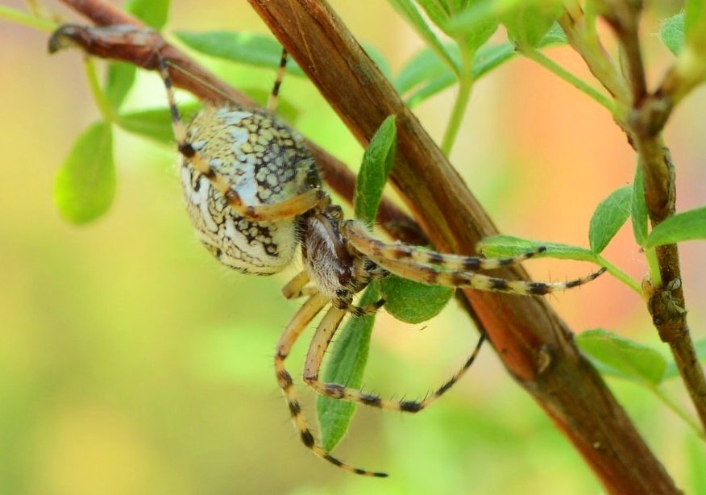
Input: Identify the one closer to the camera: the point at (386,366) or the green leaf near (345,372).
A) the green leaf near (345,372)
B) the point at (386,366)
Output: A
Input: What's the z-distance of the orb-weaver spider near (295,213) from the camera?
A) 3.2 inches
B) 7.6 inches
C) 4.9 inches
D) 11.8 inches
Output: A
Input: Distance of the point at (587,373) from the lens?
A) 1.2 inches
B) 2.6 inches
Output: B
Input: How far apart are the orb-weaver spider near (295,213) and the green leaf near (345,372) in real space, point to point, in inches?
Output: 0.7 inches
Input: Tell me the distance from the camera to the point at (548,391).
A) 7.4 inches
B) 4.4 inches
C) 2.6 inches
D) 12.4 inches
Output: C
Input: How far does the camera sit from the point at (527,292)?
A) 4.8 inches
B) 2.6 inches
Output: B
